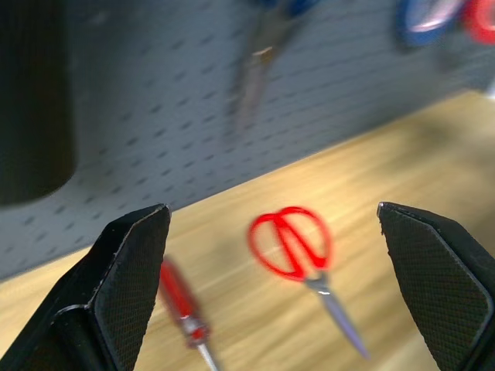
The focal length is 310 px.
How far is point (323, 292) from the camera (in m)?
0.289
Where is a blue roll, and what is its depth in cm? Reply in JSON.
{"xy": [423, 32], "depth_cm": 34.6}
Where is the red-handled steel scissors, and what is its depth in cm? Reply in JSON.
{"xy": [282, 226], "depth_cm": 33.7}
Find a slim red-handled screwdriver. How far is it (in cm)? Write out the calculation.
Pixel: (181, 303)
Edge pixels: (176, 322), (199, 309)
Size in the image = √((199 − 176)² + (322 − 309)²) = 26 px
True size ≈ 2.2 cm
Depth = focal length × true size ÷ size in the image = 310 × 2.2 ÷ 26 = 26.2 cm
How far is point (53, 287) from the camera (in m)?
0.062
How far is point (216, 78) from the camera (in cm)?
25.6
